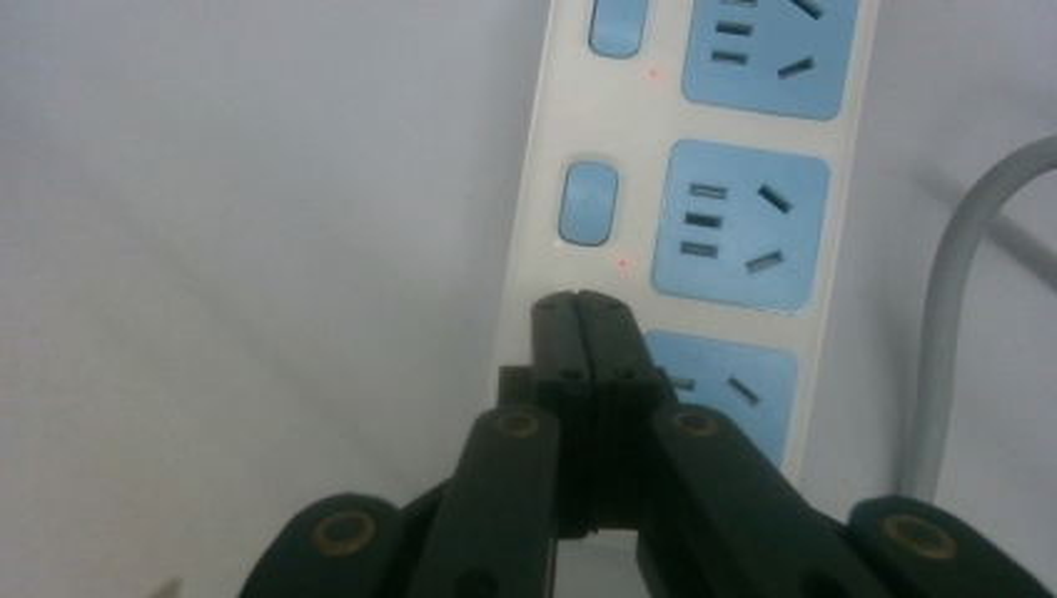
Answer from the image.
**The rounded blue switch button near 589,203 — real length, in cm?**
2

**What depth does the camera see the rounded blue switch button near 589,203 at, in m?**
0.12

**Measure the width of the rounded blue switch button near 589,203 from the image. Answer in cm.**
1

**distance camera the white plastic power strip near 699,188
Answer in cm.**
12

